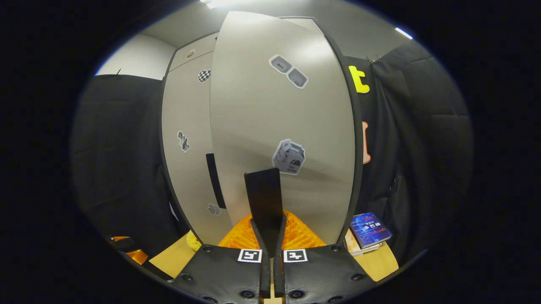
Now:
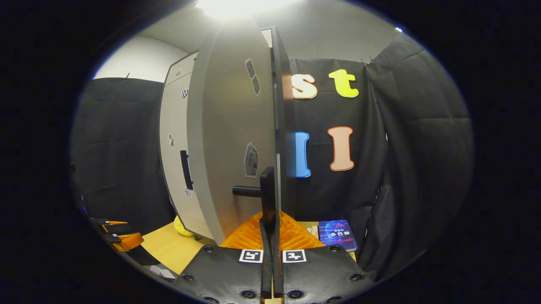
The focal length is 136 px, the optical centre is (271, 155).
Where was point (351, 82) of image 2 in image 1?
[361, 78]
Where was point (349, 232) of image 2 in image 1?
[379, 223]
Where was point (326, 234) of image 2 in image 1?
[360, 229]
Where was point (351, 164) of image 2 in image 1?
[368, 157]
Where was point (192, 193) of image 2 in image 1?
[222, 211]
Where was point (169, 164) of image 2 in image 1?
[179, 172]
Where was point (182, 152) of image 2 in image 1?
[209, 156]
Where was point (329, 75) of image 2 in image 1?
hidden
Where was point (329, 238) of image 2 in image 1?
[365, 231]
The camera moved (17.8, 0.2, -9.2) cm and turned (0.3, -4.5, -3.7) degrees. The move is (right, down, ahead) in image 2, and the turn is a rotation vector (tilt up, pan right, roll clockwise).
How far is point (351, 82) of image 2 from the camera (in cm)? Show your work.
In image 1: (361, 78)
Lens distortion: too large to triangulate
Depth ≈ 71.8 cm
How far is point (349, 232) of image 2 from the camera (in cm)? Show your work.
In image 1: (379, 223)
Lens distortion: too large to triangulate
Depth ≈ 50.2 cm
